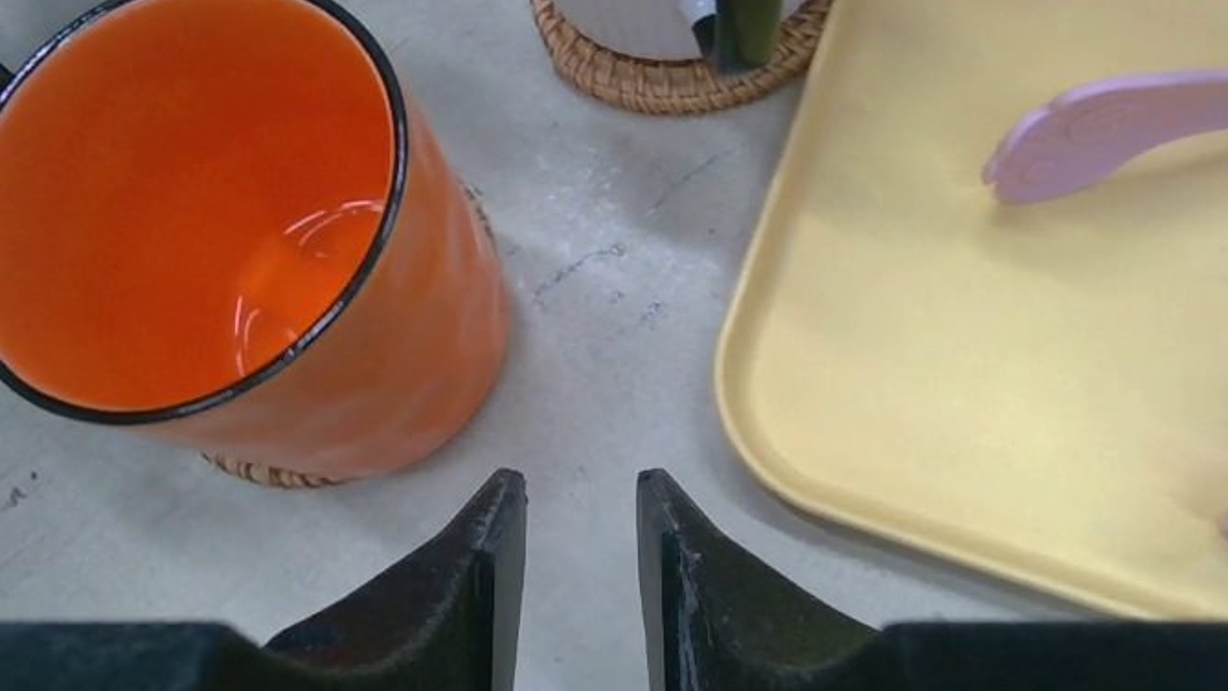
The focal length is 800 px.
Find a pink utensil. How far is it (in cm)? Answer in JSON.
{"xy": [1116, 114], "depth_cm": 17.0}
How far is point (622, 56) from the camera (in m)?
0.228
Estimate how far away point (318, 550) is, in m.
0.216
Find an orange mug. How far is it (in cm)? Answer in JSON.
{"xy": [208, 260], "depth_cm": 19.9}
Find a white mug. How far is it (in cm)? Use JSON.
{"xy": [673, 4], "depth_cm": 19.5}
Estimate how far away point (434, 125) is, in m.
0.242
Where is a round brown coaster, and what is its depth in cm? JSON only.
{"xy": [640, 85], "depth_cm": 22.6}
